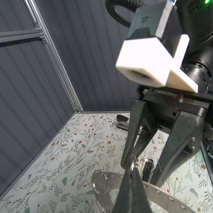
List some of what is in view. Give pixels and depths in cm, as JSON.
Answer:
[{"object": "dark stapler", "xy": [122, 122], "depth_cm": 58.8}]

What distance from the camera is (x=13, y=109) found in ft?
1.94

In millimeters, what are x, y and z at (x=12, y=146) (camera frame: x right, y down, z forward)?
(-376, 153, 584)

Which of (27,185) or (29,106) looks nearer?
(27,185)

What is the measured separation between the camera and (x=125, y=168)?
0.452 feet

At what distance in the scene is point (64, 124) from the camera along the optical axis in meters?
0.82

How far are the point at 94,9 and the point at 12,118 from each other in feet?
1.83

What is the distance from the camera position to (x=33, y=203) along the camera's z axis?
45.7 cm

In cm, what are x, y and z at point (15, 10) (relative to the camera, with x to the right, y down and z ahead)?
(-37.1, -37.4, 59.2)

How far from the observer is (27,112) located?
63.9 centimetres

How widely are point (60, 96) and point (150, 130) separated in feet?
2.39

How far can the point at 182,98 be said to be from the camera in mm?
117

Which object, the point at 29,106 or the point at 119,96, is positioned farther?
the point at 119,96

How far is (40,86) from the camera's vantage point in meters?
0.69

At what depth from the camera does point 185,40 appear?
8.2 centimetres

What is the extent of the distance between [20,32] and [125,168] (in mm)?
692

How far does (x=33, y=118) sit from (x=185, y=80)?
704mm
